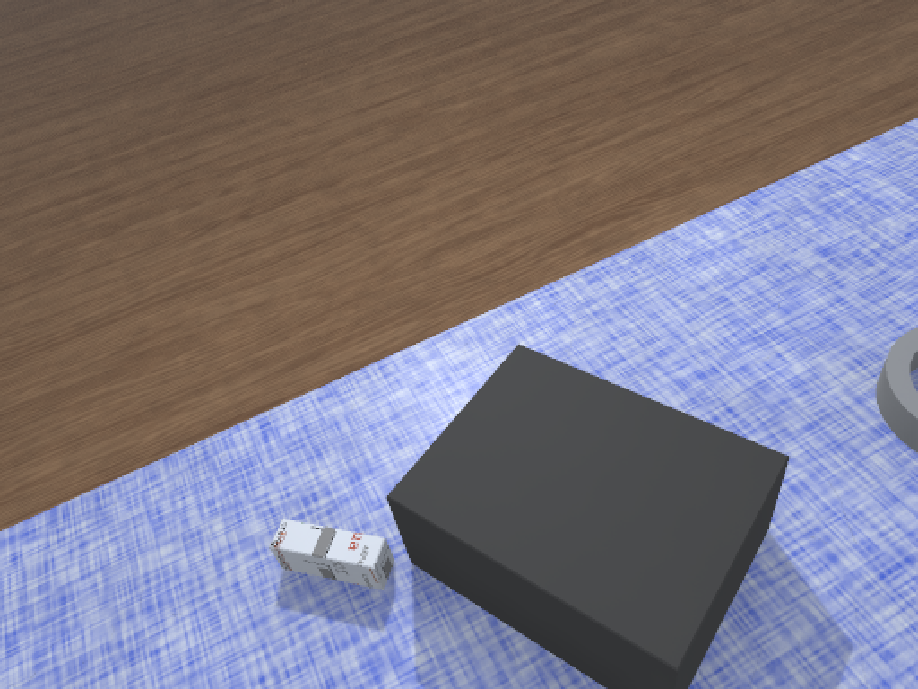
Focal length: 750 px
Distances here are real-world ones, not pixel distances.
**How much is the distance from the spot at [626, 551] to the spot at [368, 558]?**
145 millimetres

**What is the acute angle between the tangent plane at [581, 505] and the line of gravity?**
90°

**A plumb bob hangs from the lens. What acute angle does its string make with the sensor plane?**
45°

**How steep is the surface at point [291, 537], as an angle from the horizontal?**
0°

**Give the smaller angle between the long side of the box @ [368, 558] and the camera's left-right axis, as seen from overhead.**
16°

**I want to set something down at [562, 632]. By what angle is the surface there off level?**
90°

